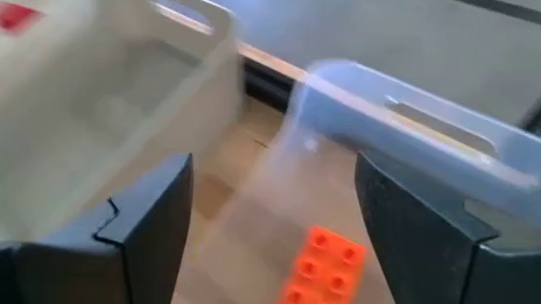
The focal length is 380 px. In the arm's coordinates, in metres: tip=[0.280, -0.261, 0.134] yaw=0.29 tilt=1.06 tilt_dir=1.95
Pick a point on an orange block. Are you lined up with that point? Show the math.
Orange block: pixel (328, 263)
Going straight down, the gripper lands at: (297, 272)
Error right in the picture ≈ 0.016 m
Error up in the picture ≈ 0.004 m
Picture right, in the arm's axes = (cos(yaw), sin(yaw)) = (cos(0.29), sin(0.29)) = (0.958, 0.286)
Picture up, in the arm's axes = (-sin(yaw), cos(yaw)) = (-0.286, 0.958)
Move = error right × picture right + error up × picture up = 0.016 × (0.958, 0.286) + 0.004 × (-0.286, 0.958) = (0.014, 0.008) m
New position = tip + move = (0.280, -0.261) + (0.014, 0.008) = (0.294, -0.253) m
Length of the move = √(0.014² + 0.008²) = 0.016 m
Lined up (within 0.02 m)? 0.016 < 0.02, so yes
